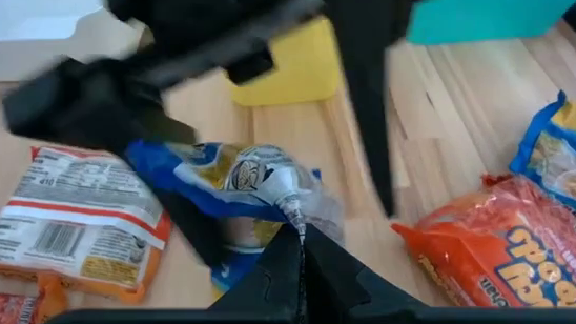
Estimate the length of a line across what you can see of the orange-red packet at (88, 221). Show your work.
Actual size ~ 12.5 cm
Opposite edges: (6, 205), (168, 238)
Apparent size = sqrt((168 - 6)**2 + (238 - 205)**2) = 165 px
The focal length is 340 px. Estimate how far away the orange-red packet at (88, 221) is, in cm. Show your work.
Depth = focal length * actual size / apparent size = 340 * 12.5 / 165 = 25.8 cm
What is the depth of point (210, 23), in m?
0.121
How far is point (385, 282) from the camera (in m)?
0.067
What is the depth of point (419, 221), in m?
0.258
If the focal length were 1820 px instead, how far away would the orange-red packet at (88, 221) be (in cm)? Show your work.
Depth = focal length * actual size / apparent size = 1820 * 12.5 / 165 = 137.9 cm
